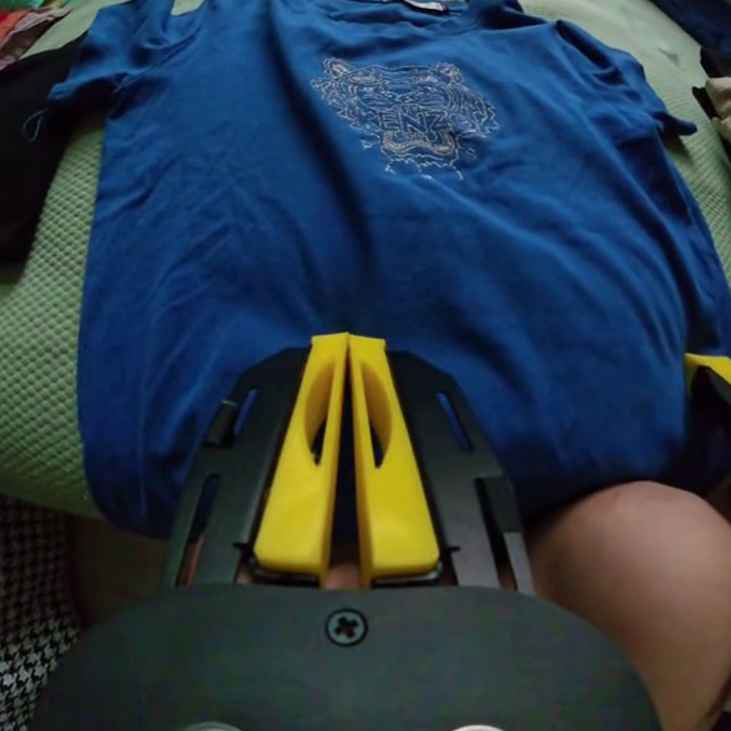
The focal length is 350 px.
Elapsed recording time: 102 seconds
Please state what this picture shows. The picture shows a blue short-sleeved shirt with an embroidered tiger head laid out on a light green textured surface, with a black and yellow gripper in front of it.
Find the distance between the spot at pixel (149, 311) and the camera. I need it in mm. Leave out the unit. 162
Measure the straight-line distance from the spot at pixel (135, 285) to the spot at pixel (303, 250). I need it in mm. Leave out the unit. 96
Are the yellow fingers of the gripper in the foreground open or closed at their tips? Closed at the tips
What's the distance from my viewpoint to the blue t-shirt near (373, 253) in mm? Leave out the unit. 172
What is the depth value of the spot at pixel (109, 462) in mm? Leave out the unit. 155
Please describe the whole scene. A blue shirt bearing an embroidered tiger head is spread out on a light green textured covering, with other dark and coloured fabrics lying around the edges. A black gripper with yellow fingers occupies the foreground, and part of another yellow and black device is visible at the right edge. Bare skin, apparently a person's leg, can be seen at the lower right.
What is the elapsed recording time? 102 seconds
